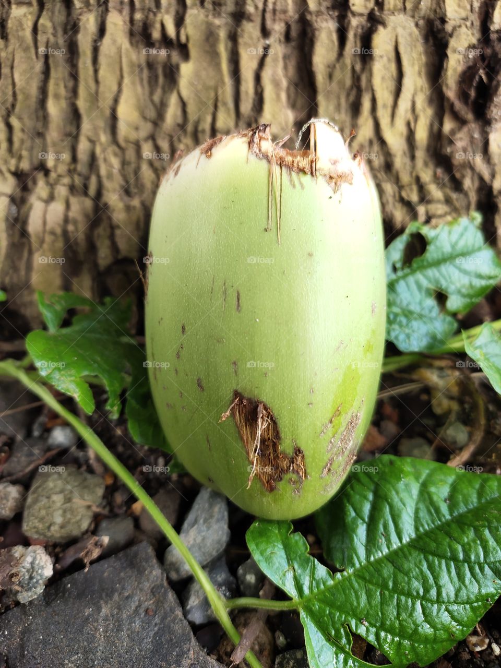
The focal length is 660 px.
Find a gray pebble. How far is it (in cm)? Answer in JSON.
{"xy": [61, 503], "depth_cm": 38.7}
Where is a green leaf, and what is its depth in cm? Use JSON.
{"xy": [97, 359], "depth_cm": 39.1}
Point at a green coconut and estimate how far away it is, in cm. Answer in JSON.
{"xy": [266, 315], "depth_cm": 31.8}
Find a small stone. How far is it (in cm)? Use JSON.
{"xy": [200, 534], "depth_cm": 37.7}
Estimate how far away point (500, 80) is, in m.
0.434
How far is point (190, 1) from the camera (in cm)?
41.5
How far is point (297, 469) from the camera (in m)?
0.333
